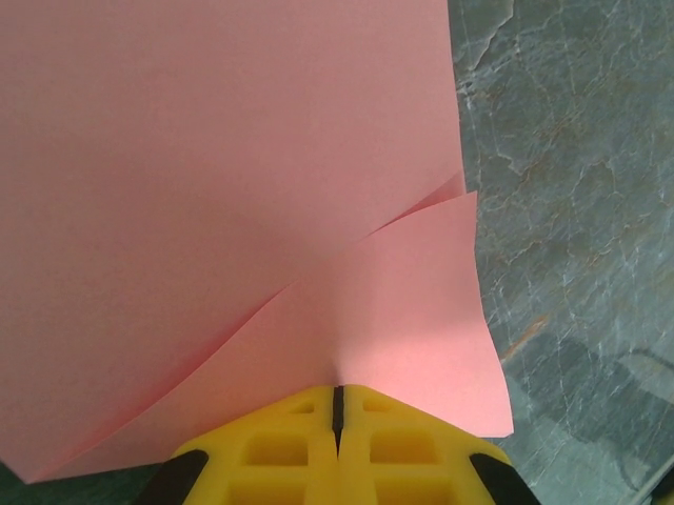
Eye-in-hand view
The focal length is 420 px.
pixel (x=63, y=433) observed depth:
2.5 inches
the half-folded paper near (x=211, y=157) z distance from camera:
2.5 inches
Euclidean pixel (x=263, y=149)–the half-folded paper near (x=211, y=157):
0.3 inches
